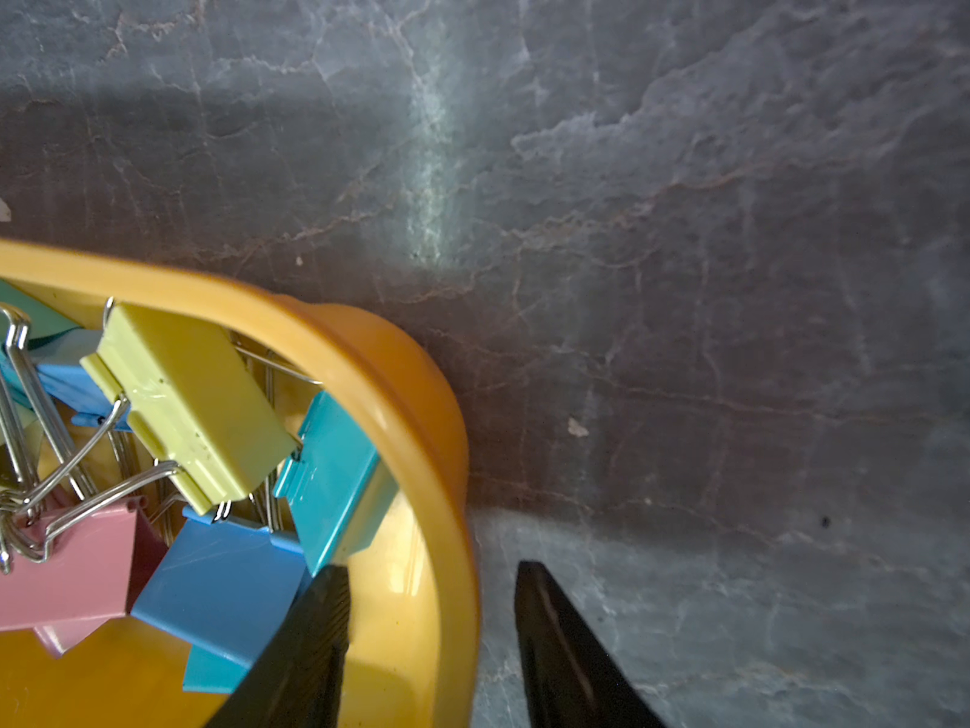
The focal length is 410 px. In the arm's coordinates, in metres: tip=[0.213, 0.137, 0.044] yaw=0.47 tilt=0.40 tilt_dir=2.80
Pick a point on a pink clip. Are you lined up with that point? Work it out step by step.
Pink clip: pixel (60, 597)
Going straight down, the gripper lands at: (461, 509)
Error right in the picture ≈ -0.117 m
Error up in the picture ≈ -0.025 m
Picture right, in the arm's axes = (cos(yaw), sin(yaw)) = (cos(0.47), sin(0.47)) = (0.892, 0.453)
Picture up, in the arm's axes = (-sin(yaw), cos(yaw)) = (-0.453, 0.892)
Move = error right * picture right + error up * picture up = -0.117 * (0.892, 0.453) + (-0.025) * (-0.453, 0.892) = (-0.093, -0.075) m
Target = tip + move = (0.213, 0.137) + (-0.093, -0.075) = (0.120, 0.062) m
Distance to move = sqrt((-0.093)^2 + (-0.075)^2) = 0.119 m
Lined up (within 0.02 m)? 0.119 >= 0.02, so no
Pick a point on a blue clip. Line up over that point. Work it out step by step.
Blue clip: pixel (334, 481)
Going straight down, the gripper lands at: (461, 509)
Error right in the picture ≈ -0.029 m
Error up in the picture ≈ 0.017 m
Picture right, in the arm's axes = (cos(yaw), sin(yaw)) = (cos(0.47), sin(0.47)) = (0.892, 0.453)
Picture up, in the arm's axes = (-sin(yaw), cos(yaw)) = (-0.453, 0.892)
Move = error right * picture right + error up * picture up = -0.029 * (0.892, 0.453) + 0.017 * (-0.453, 0.892) = (-0.034, 0.002) m
Target = tip + move = (0.213, 0.137) + (-0.034, 0.002) = (0.179, 0.139) m
Distance to move = sqrt((-0.034)^2 + 0.002^2) = 0.034 m
Lined up already (within 0.02 m)? 0.034 >= 0.02, so no
